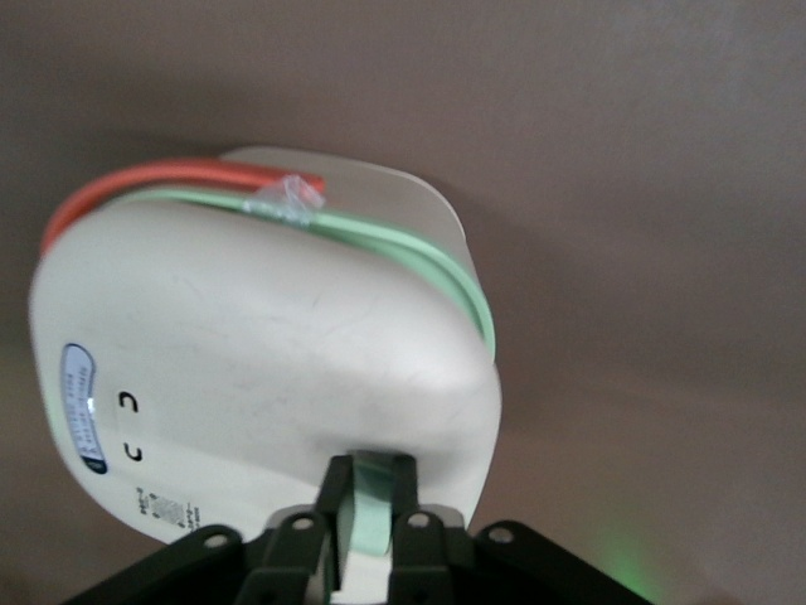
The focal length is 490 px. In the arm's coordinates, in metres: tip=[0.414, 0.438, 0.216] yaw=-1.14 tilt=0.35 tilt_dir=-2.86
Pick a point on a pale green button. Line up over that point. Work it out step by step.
Pale green button: pixel (370, 512)
Spot straight below the gripper: (378, 470)
Error right in the picture ~ -0.002 m
Error up in the picture ~ -0.011 m
Picture right, in the arm's axes = (cos(yaw), sin(yaw)) = (cos(-1.14), sin(-1.14)) = (0.418, -0.909)
Picture up, in the arm's axes = (-sin(yaw), cos(yaw)) = (0.909, 0.418)
Move = error right * picture right + error up * picture up = -0.002 * (0.418, -0.909) + (-0.011) * (0.909, 0.418) = (-0.011, -0.003) m
Target = tip + move = (0.414, 0.438) + (-0.011, -0.003) = (0.403, 0.435) m
Length of the move = sqrt((-0.011)**2 + (-0.003)**2) = 0.011 m
Lined up before moving (within 0.02 m)? 0.011 < 0.02, so yes
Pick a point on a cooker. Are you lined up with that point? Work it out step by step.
Cooker: pixel (252, 340)
Spot straight below the gripper: (378, 470)
Error right in the picture ~ -0.039 m
Error up in the picture ~ 0.040 m
Picture right, in the arm's axes = (cos(yaw), sin(yaw)) = (cos(-1.14), sin(-1.14)) = (0.418, -0.909)
Picture up, in the arm's axes = (-sin(yaw), cos(yaw)) = (0.909, 0.418)
Move = error right * picture right + error up * picture up = -0.039 * (0.418, -0.909) + 0.040 * (0.909, 0.418) = (0.020, 0.052) m
Target = tip + move = (0.414, 0.438) + (0.020, 0.052) = (0.434, 0.490) m
Length of the move = sqrt(0.020**2 + 0.052**2) = 0.056 m
Lined up (within 0.02 m)? 0.056 >= 0.02, so no
